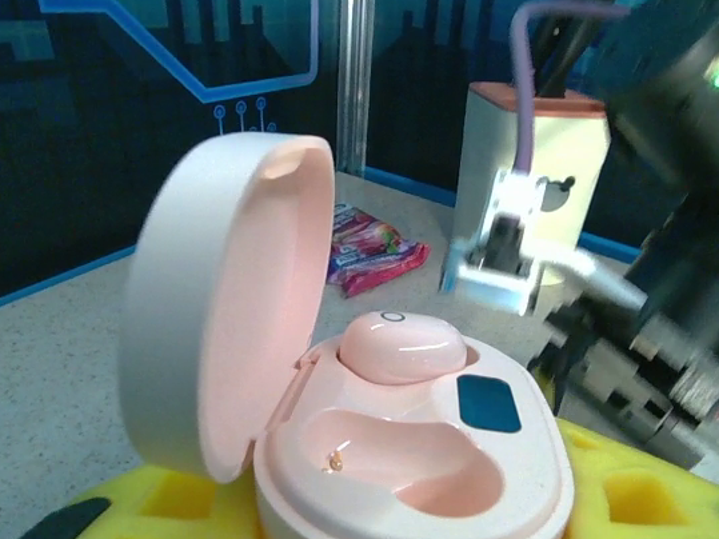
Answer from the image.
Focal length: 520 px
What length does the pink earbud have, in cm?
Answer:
~2.1 centimetres
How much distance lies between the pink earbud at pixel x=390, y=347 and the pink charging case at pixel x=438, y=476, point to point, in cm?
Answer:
~2.3 centimetres
